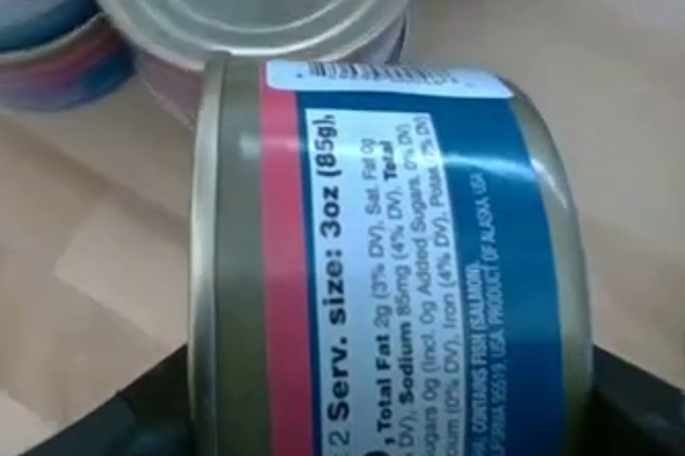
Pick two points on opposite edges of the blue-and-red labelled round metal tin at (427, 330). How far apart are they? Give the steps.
Physical size ≈ 4.4 cm
Edges: (193, 330), (589, 330)
Size in pixels = 589 − 193 = 396 px
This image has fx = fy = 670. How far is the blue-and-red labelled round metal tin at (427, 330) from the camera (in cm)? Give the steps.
Distance from the camera = focal length × physical size / size in pixels = 670 × 4.4 / 396 = 7.4 cm
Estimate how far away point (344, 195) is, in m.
0.075
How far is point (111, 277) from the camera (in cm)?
27.4
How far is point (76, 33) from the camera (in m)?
0.197
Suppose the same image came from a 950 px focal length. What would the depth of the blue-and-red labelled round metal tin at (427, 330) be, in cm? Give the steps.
Distance from the camera = focal length × physical size / size in pixels = 950 × 4.4 / 396 = 10.6 cm
